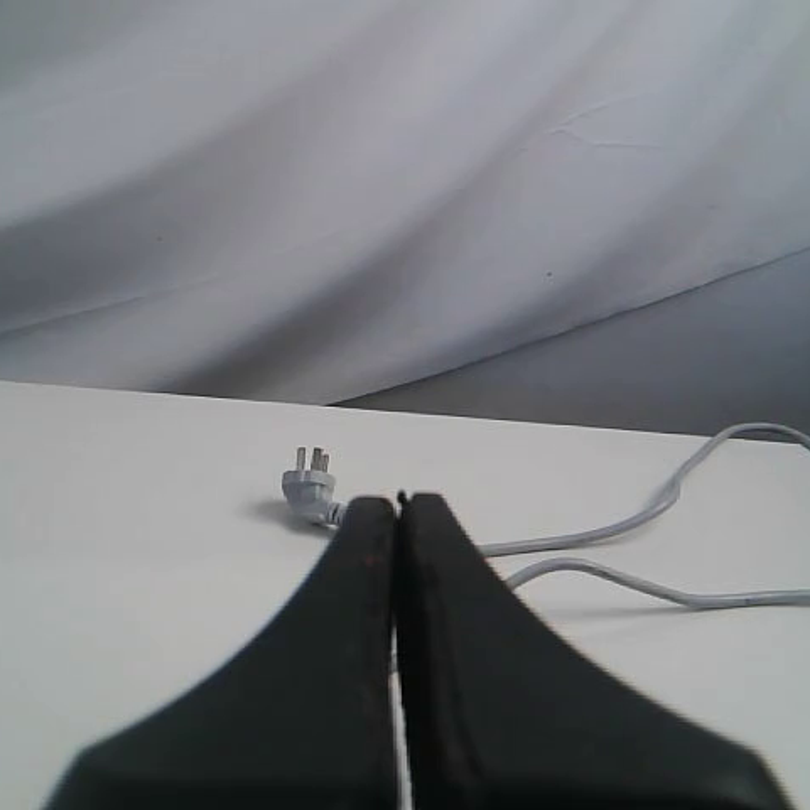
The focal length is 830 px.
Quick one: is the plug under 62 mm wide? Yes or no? Yes.
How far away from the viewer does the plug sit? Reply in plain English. It's 530 mm away.
